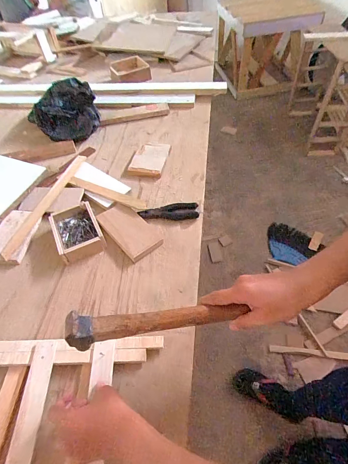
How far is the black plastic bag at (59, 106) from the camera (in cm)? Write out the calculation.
Opposite edges: (27, 115), (100, 115)
Actual span ≈ 24.0 cm
Apparent span = 100 − 27 = 73 px
Focal length ≈ 280 px
Depth = focal length × actual span / apparent span = 280 × 24.0 / 73 = 92.1 cm
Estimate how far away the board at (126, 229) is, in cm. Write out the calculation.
Opposite edges: (111, 207), (152, 251)
Actual span ≈ 13.7 cm
Apparent span = √((152 − 111)² + (251 − 207)²) = 60 px
Depth = focal length × actual span / apparent span = 280 × 13.7 / 60 = 63.9 cm
